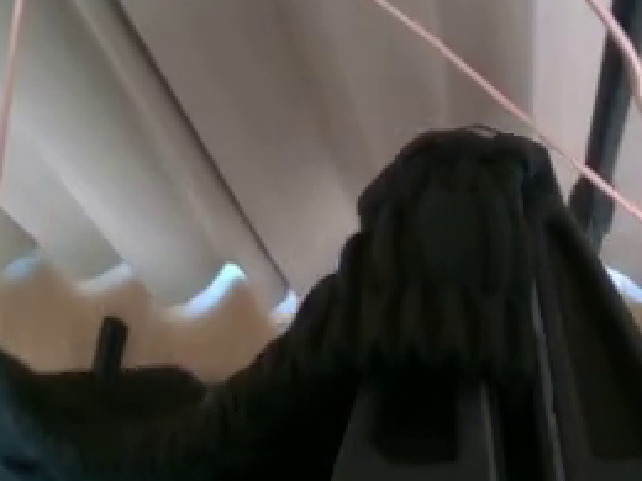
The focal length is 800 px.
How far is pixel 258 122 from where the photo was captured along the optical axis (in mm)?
1035

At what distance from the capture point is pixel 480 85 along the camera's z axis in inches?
36.74

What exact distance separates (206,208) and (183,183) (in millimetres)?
53

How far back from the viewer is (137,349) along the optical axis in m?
1.533

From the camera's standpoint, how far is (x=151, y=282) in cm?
143.3

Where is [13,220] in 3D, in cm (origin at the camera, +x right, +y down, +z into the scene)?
(-48.2, -3.1, 135.2)

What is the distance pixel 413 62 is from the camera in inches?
36.30

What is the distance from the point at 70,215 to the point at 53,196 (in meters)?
0.065

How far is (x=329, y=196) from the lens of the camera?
1.202 m

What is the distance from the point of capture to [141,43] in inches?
35.15

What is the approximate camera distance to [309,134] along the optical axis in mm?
1067

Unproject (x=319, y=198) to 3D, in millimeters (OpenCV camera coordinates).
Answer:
(3, -63, 1217)

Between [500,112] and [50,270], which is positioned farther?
[50,270]

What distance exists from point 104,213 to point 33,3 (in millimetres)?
440

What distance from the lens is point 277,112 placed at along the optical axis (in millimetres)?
1025

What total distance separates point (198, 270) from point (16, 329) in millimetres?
398

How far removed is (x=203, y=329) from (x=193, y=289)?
7.7 cm

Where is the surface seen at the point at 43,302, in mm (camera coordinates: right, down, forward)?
(-521, 118, 1611)

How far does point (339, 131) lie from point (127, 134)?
0.876ft
